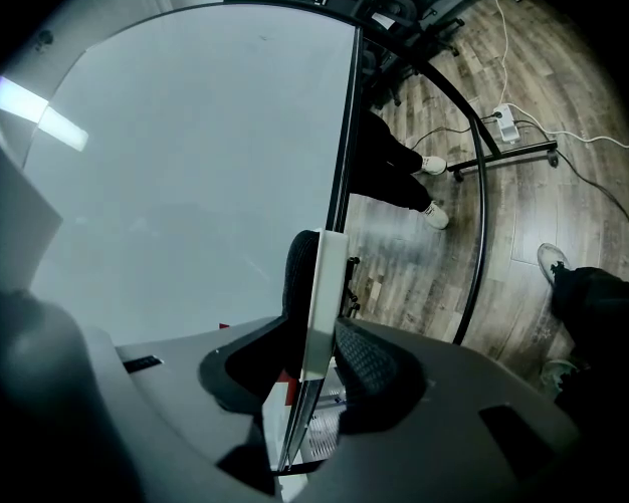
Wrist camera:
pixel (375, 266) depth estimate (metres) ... 1.130
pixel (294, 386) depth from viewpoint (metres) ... 0.149
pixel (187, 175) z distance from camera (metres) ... 0.101
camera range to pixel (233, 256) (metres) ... 0.121
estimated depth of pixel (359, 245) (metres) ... 1.372
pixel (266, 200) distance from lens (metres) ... 0.124
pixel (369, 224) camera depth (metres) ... 1.270
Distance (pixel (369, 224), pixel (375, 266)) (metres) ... 0.380
